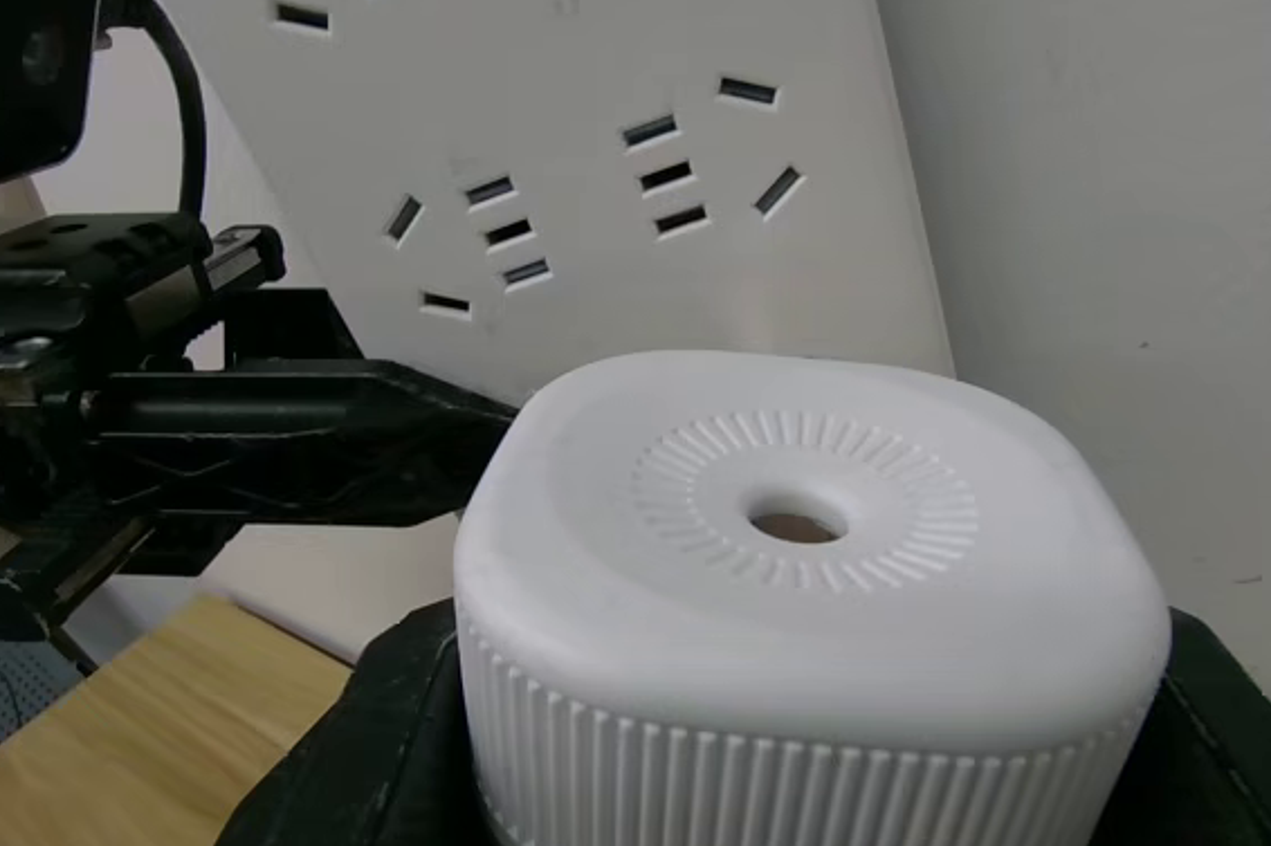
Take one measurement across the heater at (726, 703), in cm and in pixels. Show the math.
True size ≈ 5.2 cm
Endpoints: (465, 703), (1150, 703)
Size in pixels = 1150 - 465 = 685 px
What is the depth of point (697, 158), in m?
0.119
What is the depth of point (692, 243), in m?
0.126
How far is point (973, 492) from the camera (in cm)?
8.1
